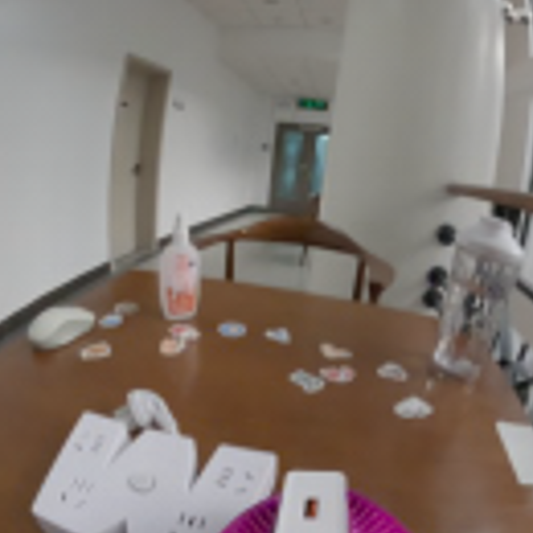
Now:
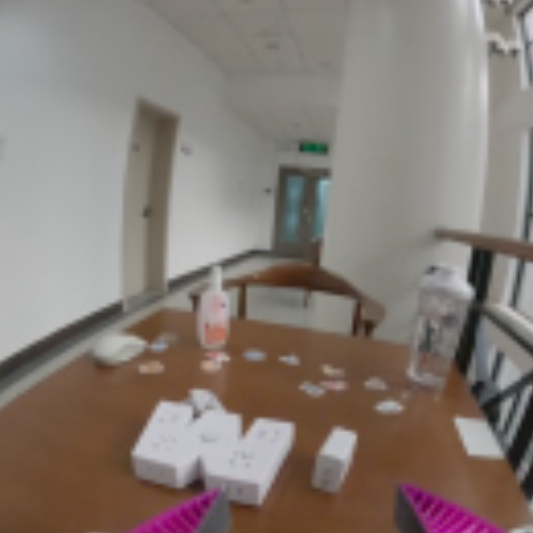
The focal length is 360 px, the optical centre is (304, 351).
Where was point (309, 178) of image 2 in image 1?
[308, 134]
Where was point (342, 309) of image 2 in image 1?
[343, 268]
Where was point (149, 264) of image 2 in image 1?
[139, 222]
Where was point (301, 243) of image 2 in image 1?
[299, 199]
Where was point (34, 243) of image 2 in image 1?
[16, 208]
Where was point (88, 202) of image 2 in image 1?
[72, 162]
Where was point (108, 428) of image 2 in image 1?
[26, 448]
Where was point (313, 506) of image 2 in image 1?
out of view
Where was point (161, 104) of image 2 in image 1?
[152, 60]
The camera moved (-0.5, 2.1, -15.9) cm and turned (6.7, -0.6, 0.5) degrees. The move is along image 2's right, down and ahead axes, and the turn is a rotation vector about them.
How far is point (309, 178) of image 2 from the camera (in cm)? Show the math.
Match in image 1: (308, 134)
Lens distortion: too large to triangulate
Estimated depth ≈ 747.1 cm
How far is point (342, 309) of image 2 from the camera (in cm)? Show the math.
Match in image 1: (343, 268)
Lens distortion: small
With the camera's turn undone = (343, 268) rotated by (-6.7, 0.6, -0.5) degrees = (345, 311)
Disparity in x = 345 - 342 = 3 px, too small to triangulate
Estimated depth ≈ 185.9 cm
